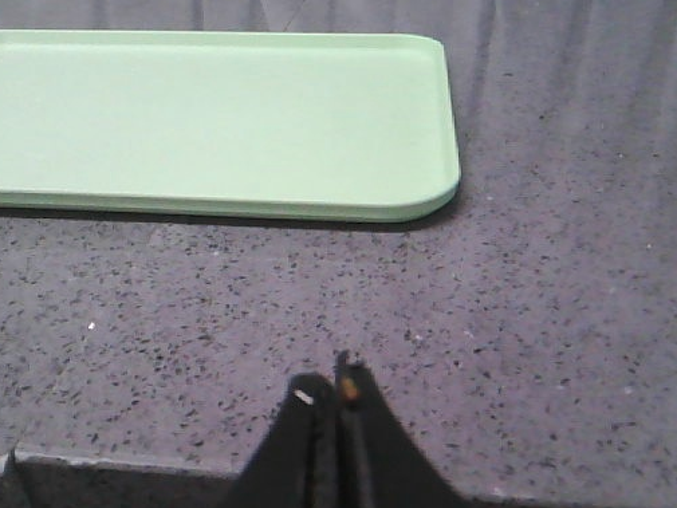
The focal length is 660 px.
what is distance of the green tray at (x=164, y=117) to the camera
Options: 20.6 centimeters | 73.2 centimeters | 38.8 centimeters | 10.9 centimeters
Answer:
38.8 centimeters
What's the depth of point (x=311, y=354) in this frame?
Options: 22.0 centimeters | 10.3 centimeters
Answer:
22.0 centimeters
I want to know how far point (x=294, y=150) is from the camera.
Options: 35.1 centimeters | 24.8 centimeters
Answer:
35.1 centimeters
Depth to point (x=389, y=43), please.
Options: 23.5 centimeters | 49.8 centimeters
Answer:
49.8 centimeters
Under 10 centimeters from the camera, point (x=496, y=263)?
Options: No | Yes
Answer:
No
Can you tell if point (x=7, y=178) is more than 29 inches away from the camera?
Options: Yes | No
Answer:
No
